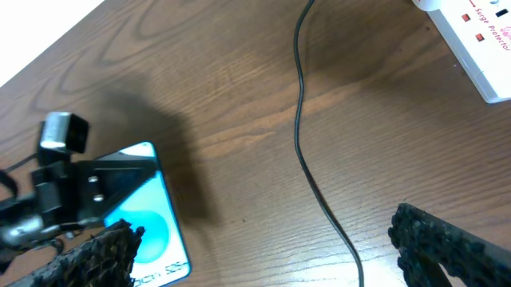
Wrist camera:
- which one closer to gripper, the white adaptor or the phone?
[A] the white adaptor [B] the phone
- B
